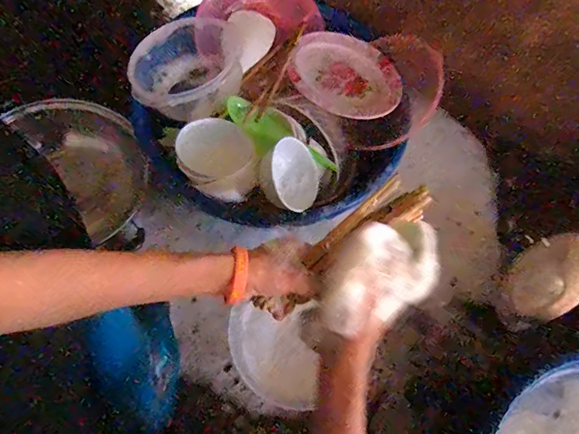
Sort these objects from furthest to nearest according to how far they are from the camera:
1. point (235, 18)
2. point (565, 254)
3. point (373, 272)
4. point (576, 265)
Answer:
point (235, 18) > point (565, 254) > point (576, 265) > point (373, 272)

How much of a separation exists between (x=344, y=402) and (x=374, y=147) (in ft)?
1.32

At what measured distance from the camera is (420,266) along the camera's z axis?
43.0cm

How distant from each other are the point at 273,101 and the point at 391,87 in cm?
19.4

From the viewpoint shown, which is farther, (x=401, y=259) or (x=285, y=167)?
(x=285, y=167)

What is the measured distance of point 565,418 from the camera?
593mm

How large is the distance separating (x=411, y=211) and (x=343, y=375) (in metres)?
0.21

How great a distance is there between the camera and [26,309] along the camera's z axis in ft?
1.09

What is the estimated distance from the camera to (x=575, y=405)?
595 millimetres

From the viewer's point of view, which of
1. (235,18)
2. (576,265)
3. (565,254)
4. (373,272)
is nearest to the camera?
(373,272)

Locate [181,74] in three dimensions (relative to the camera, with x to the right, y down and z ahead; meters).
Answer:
(-0.182, -0.241, 0.713)

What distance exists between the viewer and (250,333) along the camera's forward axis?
64.2cm

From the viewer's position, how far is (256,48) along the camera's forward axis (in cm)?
72.4

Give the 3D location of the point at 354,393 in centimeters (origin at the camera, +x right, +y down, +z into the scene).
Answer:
(6.3, 17.1, 40.3)

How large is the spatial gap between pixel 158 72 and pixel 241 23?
0.17 m

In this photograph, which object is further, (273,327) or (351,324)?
(273,327)

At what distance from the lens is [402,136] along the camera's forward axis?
0.66m

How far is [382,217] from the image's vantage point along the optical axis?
0.51 metres

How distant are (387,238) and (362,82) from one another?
1.254 ft

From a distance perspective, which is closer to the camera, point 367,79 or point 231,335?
point 231,335

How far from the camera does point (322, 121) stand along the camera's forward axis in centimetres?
69.1

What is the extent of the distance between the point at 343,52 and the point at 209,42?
0.753 ft

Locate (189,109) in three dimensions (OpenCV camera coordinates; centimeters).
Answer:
(-15.7, -17.0, 66.8)
